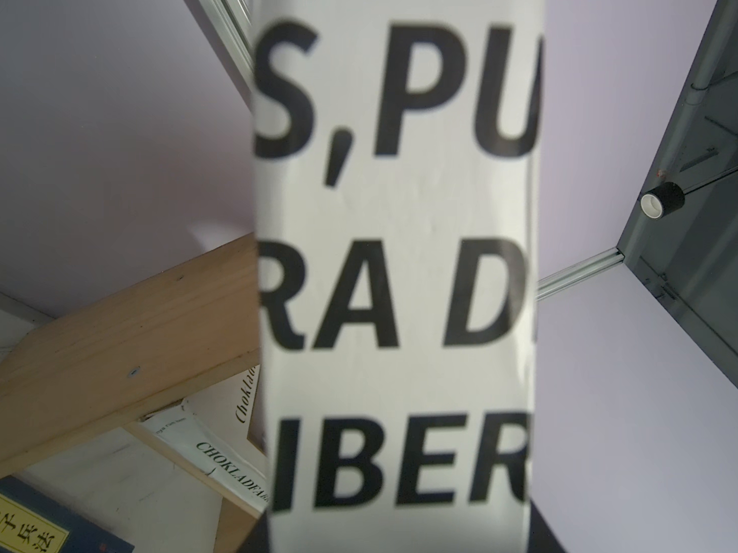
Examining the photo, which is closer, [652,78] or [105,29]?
[105,29]

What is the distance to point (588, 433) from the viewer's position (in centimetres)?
62.1

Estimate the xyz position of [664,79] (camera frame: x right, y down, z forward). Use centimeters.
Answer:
(43.5, -27.0, 45.5)

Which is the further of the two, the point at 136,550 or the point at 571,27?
the point at 136,550

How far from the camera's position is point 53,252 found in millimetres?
439

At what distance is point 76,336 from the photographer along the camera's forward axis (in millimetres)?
381

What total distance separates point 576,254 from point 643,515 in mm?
471

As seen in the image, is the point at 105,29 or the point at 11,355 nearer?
the point at 105,29

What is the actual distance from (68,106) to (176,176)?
9.7cm

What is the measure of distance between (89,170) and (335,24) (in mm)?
440

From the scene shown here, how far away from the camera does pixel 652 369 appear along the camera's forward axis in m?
0.633

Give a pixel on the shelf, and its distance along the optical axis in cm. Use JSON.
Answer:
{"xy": [99, 342], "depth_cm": 35.1}

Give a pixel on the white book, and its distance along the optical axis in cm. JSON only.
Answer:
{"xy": [398, 268], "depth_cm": 5.1}

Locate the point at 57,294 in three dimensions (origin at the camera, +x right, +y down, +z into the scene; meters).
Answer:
(-0.398, 0.022, 0.482)

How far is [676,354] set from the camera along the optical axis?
2.067 feet

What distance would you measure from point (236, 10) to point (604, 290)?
830 millimetres

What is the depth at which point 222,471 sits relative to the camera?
321 millimetres

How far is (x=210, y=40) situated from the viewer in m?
0.317

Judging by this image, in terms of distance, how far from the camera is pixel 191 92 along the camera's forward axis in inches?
13.62
